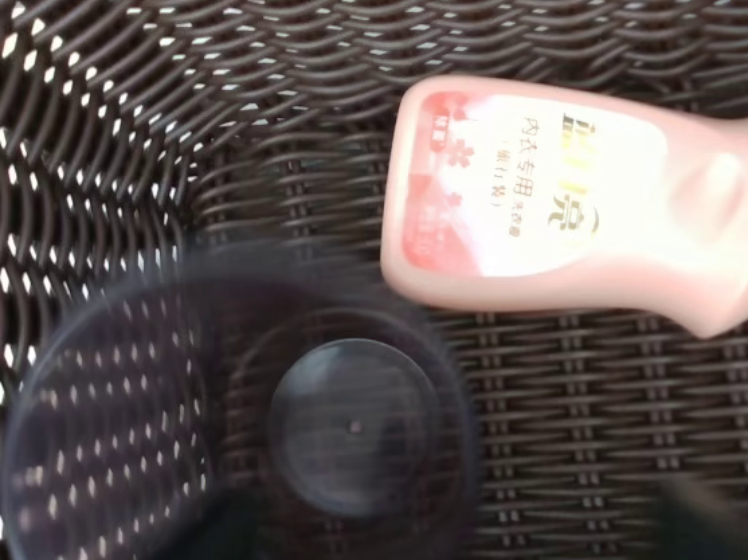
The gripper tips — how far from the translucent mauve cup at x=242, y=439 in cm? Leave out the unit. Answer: 10.5
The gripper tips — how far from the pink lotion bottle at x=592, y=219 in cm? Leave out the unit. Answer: 7.4
